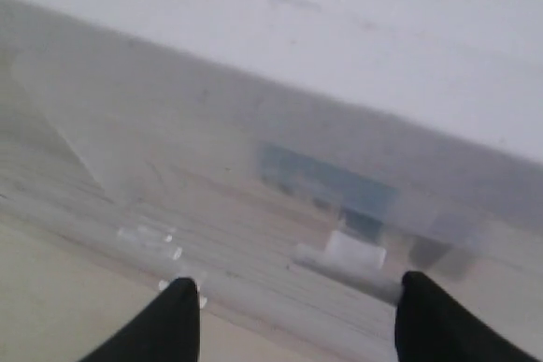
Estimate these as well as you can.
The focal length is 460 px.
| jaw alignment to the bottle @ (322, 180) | right 0.6 cm / up 3.7 cm |
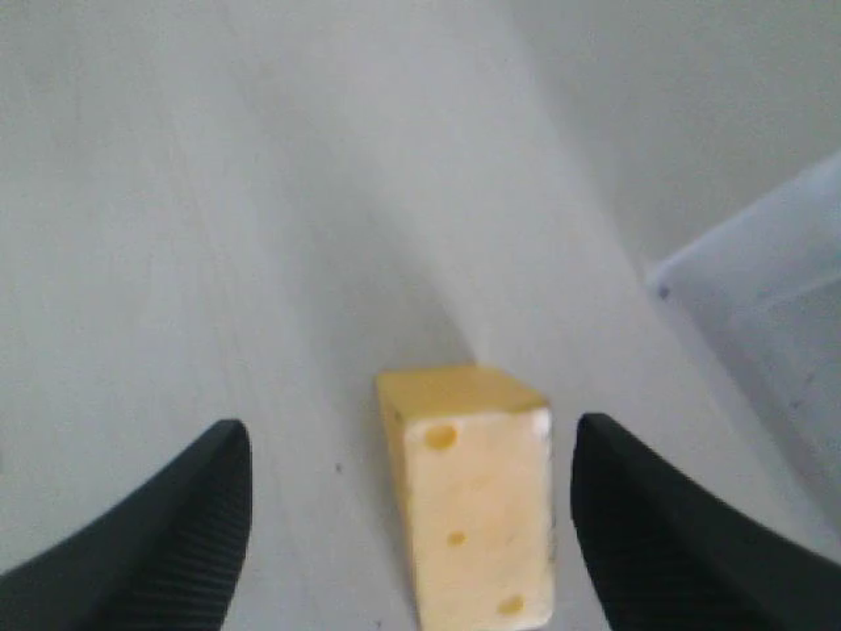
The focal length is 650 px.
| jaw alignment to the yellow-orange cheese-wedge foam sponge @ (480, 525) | right 1.4 cm / down 2.5 cm |
